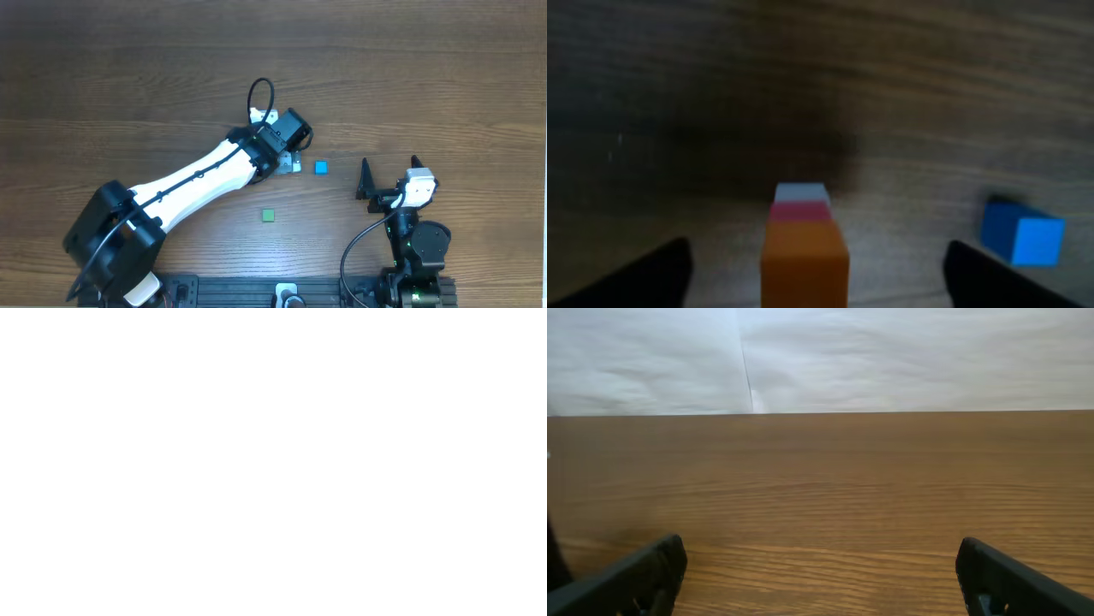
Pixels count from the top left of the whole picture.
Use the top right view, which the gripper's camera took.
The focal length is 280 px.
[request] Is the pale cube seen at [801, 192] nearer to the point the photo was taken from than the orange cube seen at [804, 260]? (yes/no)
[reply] No
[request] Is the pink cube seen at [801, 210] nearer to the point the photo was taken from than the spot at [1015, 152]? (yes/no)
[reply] Yes
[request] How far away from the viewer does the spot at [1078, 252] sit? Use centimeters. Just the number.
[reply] 17.8
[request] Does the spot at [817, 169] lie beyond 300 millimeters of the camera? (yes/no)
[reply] No
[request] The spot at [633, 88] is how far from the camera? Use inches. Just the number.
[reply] 5.5
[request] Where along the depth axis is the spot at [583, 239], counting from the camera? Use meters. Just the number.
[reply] 0.148
